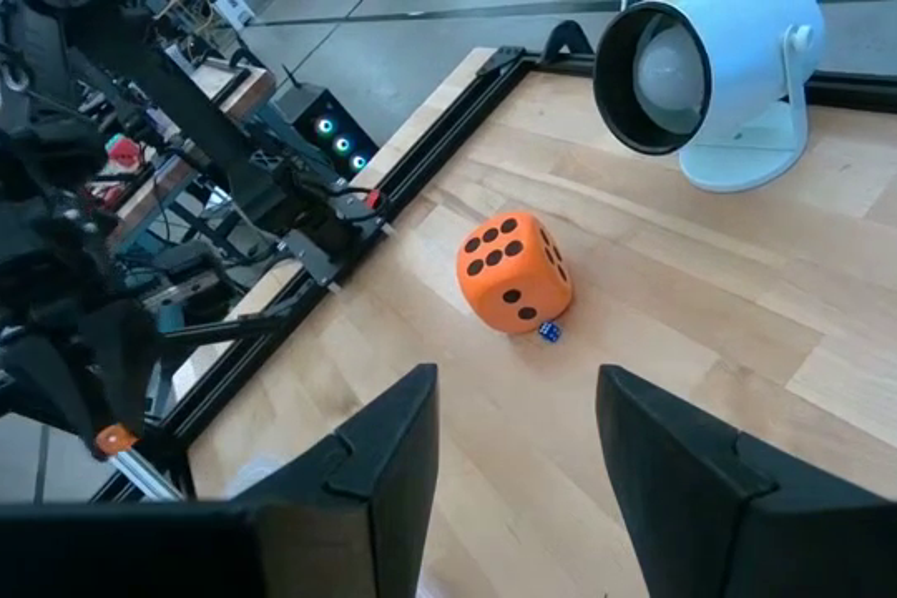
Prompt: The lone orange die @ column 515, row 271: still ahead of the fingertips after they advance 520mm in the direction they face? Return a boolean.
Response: false

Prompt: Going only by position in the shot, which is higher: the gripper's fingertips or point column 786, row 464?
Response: the gripper's fingertips

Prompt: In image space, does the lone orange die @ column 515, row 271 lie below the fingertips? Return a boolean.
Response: false

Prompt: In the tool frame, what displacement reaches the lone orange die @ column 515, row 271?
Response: right 23mm, down 83mm, forward 331mm

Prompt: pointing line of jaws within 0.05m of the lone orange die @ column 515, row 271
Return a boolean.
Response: false

